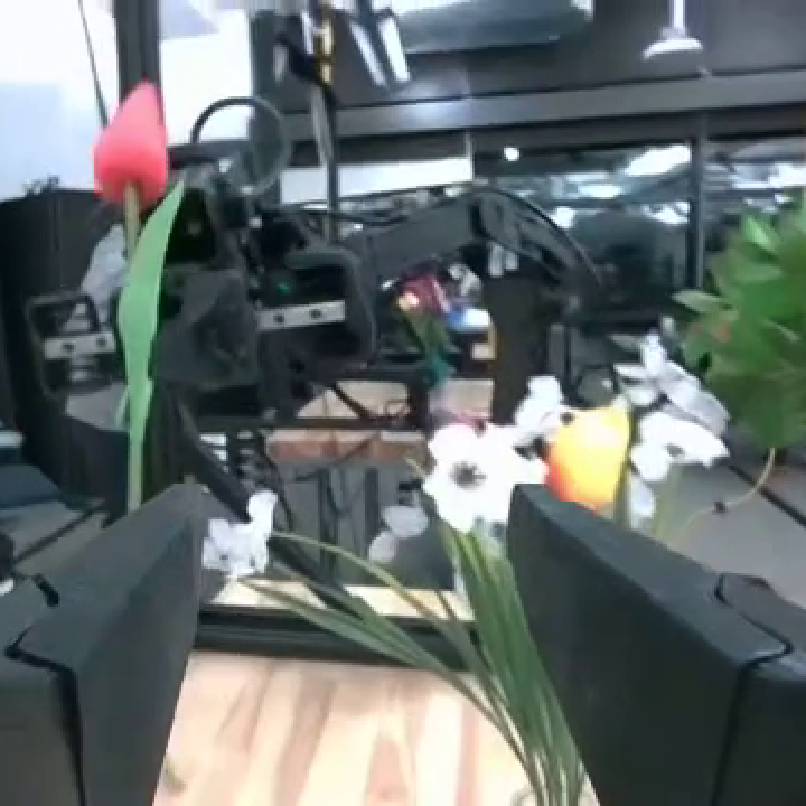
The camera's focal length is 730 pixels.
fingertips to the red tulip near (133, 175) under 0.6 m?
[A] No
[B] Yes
[B] Yes
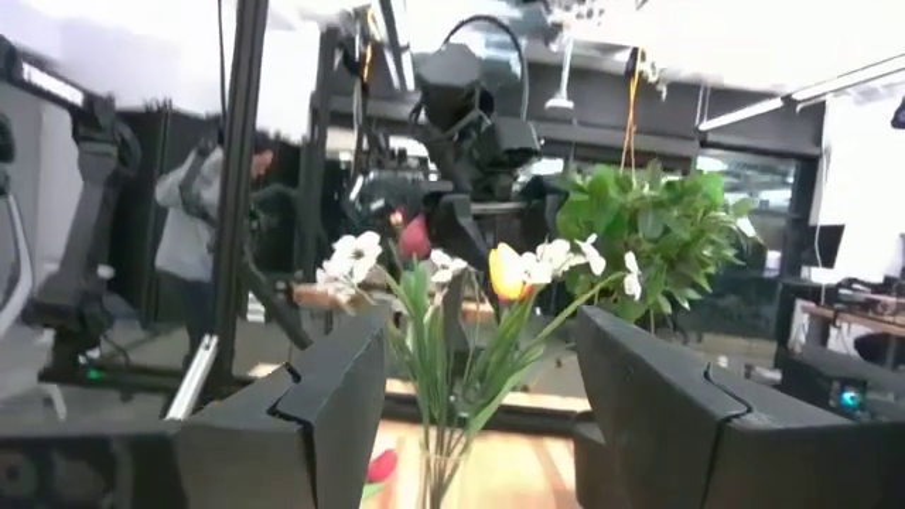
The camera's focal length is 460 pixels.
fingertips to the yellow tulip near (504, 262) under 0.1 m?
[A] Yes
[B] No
[B] No
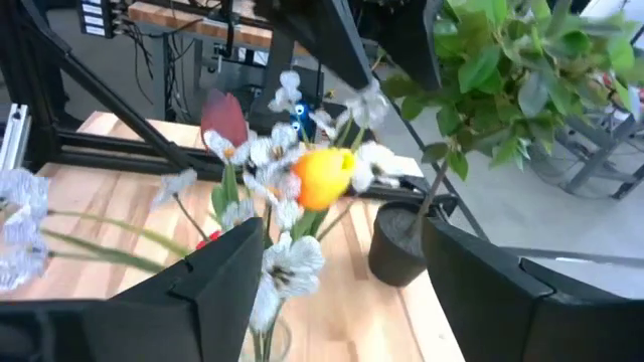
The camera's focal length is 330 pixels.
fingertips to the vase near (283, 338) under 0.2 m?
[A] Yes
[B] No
[B] No
